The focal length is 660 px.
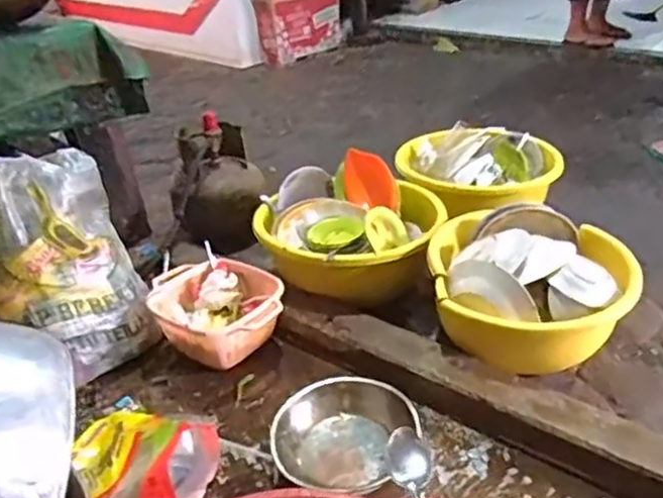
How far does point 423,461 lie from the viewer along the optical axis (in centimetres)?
51.4

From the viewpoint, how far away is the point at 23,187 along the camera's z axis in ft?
3.844

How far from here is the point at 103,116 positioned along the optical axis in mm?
1543

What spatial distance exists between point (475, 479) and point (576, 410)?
20.2 centimetres

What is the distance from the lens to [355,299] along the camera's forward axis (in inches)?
56.71

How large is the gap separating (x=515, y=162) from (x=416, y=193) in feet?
1.388

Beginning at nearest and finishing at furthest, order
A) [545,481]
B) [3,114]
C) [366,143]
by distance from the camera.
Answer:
1. [545,481]
2. [3,114]
3. [366,143]

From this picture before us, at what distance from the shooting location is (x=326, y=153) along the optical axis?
206.3 centimetres

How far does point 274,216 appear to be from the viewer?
150.3cm

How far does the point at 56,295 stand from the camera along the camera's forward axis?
1208mm

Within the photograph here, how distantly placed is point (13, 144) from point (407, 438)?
117.4 cm

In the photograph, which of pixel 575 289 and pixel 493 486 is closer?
pixel 493 486

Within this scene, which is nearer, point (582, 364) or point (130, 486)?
point (130, 486)

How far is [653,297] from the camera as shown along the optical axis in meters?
1.445

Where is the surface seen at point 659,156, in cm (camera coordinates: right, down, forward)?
(101.1, -28.6, 199.6)

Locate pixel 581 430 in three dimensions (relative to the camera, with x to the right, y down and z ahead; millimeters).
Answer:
(391, 284, 1001)

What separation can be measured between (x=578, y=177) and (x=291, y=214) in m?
0.993

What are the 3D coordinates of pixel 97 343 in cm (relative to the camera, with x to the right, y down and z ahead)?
(-44.3, 18.1, 126.2)

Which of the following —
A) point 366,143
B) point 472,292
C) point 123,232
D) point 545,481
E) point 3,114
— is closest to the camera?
point 545,481

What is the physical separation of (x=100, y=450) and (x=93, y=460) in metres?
0.019

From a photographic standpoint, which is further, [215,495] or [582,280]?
[582,280]

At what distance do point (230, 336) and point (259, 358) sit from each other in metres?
0.117

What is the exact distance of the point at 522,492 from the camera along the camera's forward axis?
98.3 cm
